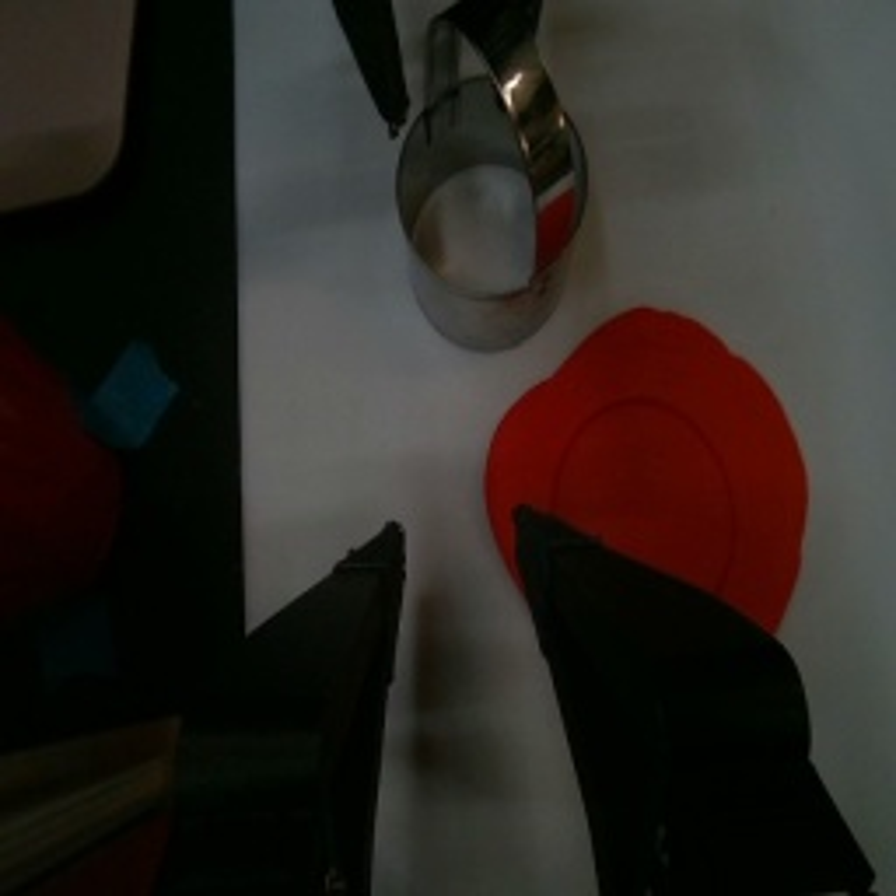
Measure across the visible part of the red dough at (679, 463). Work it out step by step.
Real span ≈ 9.5 cm
Edges: (498, 424), (806, 491)
Span in pixels = √((806 - 498)² + (491 - 424)²) = 315 px
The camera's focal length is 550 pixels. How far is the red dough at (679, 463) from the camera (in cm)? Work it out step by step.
Depth = focal length × real span / span in pixels = 550 × 9.5 / 315 = 16.6 cm
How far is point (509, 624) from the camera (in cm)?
16.9
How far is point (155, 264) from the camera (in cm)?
20.0
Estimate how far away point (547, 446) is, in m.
0.173
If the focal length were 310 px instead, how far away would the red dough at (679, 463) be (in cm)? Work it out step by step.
Depth = focal length × real span / span in pixels = 310 × 9.5 / 315 = 9.3 cm
